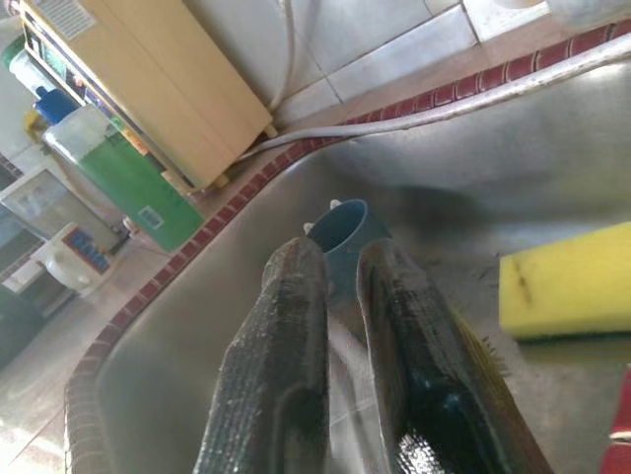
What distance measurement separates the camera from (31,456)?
0.266 meters

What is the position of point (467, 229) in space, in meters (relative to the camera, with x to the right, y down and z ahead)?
(0.139, -0.001, 0.367)

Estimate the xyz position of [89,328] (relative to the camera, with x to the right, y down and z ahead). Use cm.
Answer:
(-25.6, 10.9, 44.0)

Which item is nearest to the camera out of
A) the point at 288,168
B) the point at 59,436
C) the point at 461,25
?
the point at 59,436

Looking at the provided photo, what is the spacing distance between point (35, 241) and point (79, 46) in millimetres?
489

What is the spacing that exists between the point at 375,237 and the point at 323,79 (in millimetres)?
225

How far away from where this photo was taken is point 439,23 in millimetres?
343

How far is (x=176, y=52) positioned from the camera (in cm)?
49.6

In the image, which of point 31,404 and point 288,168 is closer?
point 31,404

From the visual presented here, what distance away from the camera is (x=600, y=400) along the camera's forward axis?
23.0 cm

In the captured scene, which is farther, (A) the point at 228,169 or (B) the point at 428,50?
(A) the point at 228,169

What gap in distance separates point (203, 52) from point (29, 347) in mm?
502

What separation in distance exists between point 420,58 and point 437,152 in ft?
0.373

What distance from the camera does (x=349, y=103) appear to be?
0.461m

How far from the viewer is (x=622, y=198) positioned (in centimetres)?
24.8

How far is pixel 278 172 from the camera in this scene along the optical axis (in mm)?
474

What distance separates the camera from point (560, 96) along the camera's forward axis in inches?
8.84

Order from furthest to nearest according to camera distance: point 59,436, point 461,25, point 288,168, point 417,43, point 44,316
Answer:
1. point 44,316
2. point 288,168
3. point 417,43
4. point 461,25
5. point 59,436

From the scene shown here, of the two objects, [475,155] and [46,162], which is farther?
[46,162]

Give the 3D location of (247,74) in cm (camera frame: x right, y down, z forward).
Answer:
(-9.9, -22.3, 56.5)

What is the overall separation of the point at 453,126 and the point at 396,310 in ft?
0.847

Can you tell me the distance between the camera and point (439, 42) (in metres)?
0.354

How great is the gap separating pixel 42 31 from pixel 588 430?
599mm
